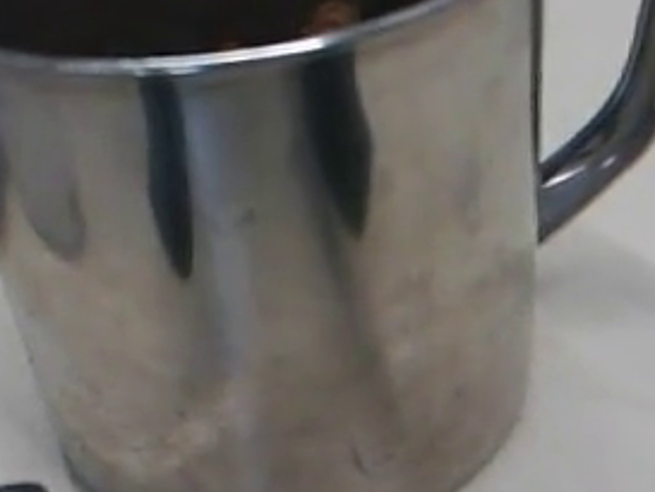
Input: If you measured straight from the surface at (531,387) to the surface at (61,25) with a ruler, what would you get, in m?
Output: 0.092
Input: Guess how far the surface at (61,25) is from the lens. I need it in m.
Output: 0.180
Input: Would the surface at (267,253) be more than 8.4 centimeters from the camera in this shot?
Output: yep
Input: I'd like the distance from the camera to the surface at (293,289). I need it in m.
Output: 0.137
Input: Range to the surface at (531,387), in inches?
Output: 7.4
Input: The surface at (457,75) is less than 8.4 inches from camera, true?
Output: yep
